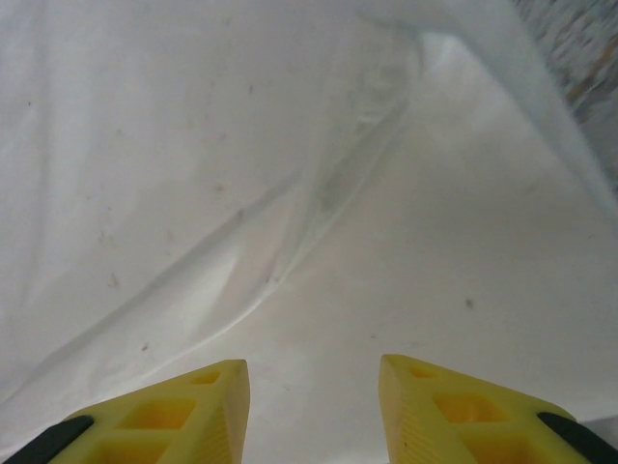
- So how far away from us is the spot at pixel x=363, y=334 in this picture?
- The depth is 5.8 inches.
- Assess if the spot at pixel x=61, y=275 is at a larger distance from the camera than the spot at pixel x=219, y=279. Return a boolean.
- True
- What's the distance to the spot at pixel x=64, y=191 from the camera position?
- 7.9 inches from the camera.
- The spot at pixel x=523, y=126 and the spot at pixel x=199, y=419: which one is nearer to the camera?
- The spot at pixel x=199, y=419 is nearer the lens.
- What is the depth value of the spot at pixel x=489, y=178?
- 4.6 inches, roughly.
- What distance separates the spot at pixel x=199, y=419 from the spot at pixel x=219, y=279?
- Looks like 4.3 inches.
